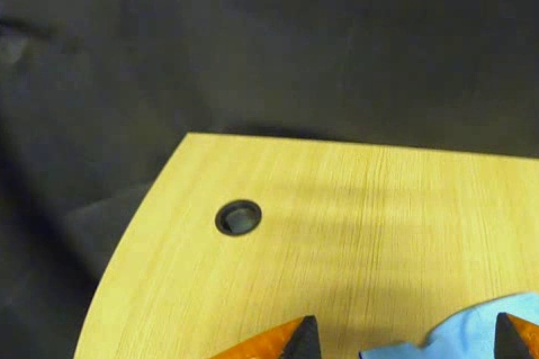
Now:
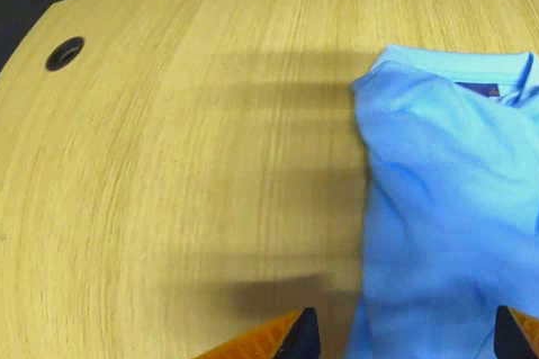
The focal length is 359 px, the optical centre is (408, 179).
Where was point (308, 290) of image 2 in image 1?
out of view
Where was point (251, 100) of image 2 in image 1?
[477, 303]
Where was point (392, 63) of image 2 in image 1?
out of view
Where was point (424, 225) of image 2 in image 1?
out of view
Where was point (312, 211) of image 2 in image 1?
out of view
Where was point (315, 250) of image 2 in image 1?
out of view
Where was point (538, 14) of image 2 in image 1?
out of view
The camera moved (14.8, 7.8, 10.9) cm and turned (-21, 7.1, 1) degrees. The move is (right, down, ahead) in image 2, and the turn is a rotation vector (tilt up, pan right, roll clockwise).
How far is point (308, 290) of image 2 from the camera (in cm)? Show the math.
Same point in image 1: out of view, so can't triangulate
Depth ~ 20.6 cm
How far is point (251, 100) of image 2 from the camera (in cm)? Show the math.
Same point in image 1: (477, 303)
Lens distortion: too large to triangulate
Depth ~ 25.7 cm
